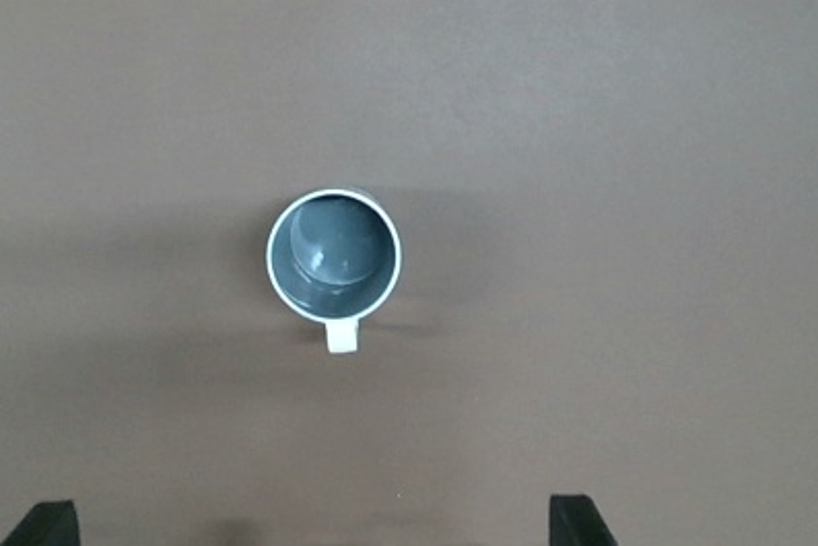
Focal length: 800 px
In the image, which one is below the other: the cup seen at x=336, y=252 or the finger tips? the finger tips
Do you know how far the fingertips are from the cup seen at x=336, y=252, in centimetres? 41.4 centimetres
